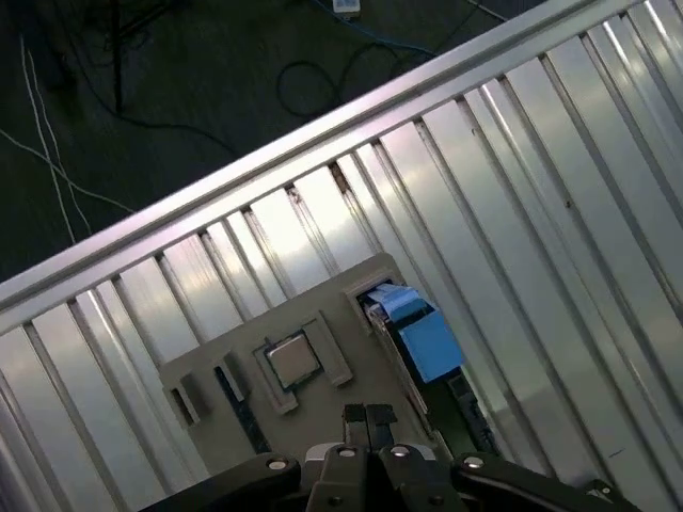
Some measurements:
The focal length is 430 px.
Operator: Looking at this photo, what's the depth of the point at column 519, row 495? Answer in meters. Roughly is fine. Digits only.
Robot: 0.10
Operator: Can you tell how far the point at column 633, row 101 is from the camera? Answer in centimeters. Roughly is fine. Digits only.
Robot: 35
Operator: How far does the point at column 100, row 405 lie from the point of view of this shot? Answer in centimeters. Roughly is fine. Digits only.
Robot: 34
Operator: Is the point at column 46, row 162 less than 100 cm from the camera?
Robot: No.
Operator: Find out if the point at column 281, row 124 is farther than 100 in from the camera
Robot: No.
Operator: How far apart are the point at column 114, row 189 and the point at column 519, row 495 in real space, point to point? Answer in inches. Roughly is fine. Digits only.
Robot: 51
